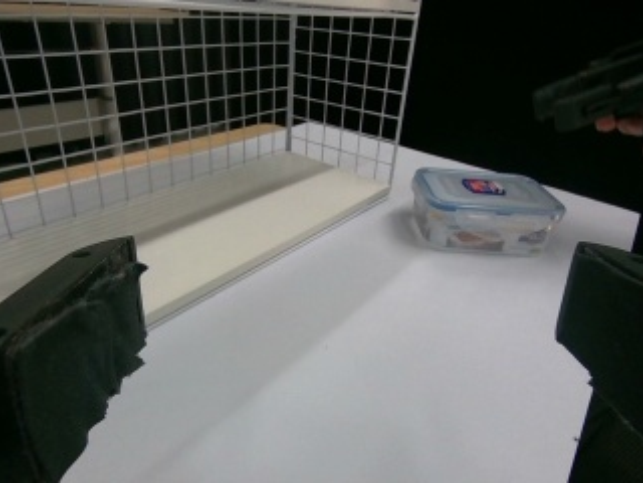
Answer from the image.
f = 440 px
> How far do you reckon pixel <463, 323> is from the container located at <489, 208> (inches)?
4.5 inches
